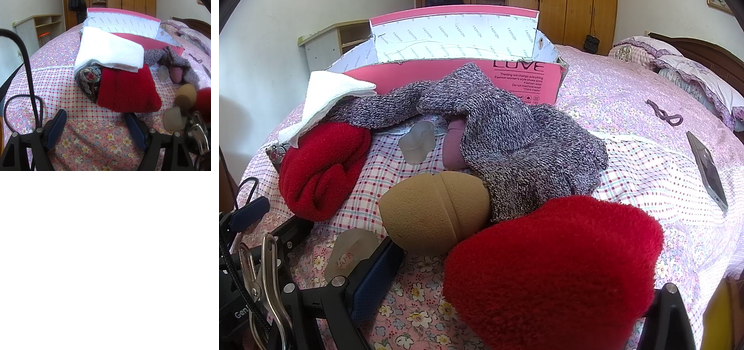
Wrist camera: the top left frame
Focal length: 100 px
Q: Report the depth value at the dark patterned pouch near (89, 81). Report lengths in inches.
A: Around 4.4 in
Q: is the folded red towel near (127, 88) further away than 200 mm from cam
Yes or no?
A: No
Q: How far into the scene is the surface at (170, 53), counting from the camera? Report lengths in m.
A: Around 0.148 m
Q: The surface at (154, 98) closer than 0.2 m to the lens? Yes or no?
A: Yes
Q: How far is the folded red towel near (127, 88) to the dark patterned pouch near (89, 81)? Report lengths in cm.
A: Around 4.5 cm
